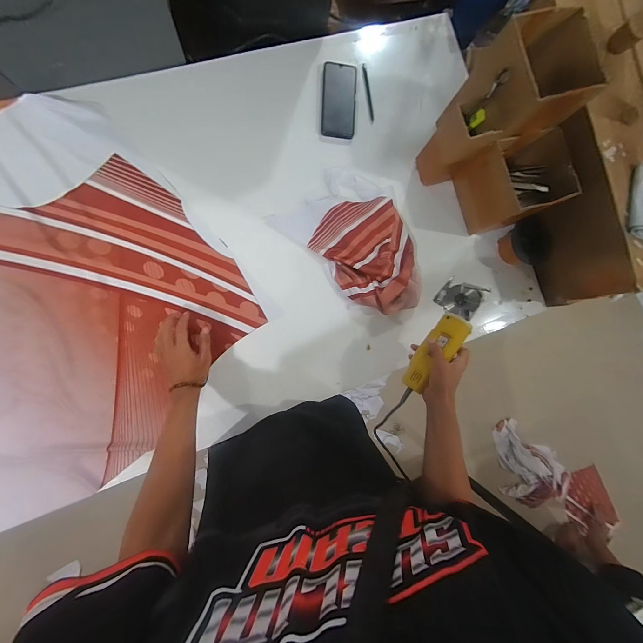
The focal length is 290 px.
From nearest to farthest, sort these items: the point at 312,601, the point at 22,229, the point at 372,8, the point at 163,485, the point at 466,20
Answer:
the point at 312,601 < the point at 163,485 < the point at 22,229 < the point at 466,20 < the point at 372,8

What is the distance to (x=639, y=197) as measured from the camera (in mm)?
565

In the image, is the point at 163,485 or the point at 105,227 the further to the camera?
the point at 105,227

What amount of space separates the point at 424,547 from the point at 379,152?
29.57 inches

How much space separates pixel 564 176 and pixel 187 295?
833 mm

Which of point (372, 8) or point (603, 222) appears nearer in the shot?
point (603, 222)

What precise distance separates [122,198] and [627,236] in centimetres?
102.7

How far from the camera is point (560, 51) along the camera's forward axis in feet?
1.80

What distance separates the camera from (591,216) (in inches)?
24.19

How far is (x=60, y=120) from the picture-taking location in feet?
1.86

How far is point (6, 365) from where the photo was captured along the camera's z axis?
1.788 feet

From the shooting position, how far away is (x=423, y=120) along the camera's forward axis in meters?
0.71

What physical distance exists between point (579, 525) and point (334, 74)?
2.36 meters

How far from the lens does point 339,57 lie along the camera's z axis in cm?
67.6

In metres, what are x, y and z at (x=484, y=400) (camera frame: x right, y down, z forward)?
(0.861, 0.417, 1.511)

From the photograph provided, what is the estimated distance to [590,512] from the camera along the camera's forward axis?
1.58 metres

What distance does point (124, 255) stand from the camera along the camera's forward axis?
0.59 meters

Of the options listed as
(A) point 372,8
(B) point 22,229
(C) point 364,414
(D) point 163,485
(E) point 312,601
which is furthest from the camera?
(C) point 364,414

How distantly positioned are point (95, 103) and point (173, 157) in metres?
0.17

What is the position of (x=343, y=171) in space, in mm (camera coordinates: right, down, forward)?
(50, -349, 666)

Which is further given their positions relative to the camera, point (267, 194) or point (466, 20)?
point (466, 20)

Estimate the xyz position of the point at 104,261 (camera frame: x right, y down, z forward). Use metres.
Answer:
(-0.441, -0.123, 0.582)

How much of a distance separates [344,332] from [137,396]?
458 mm
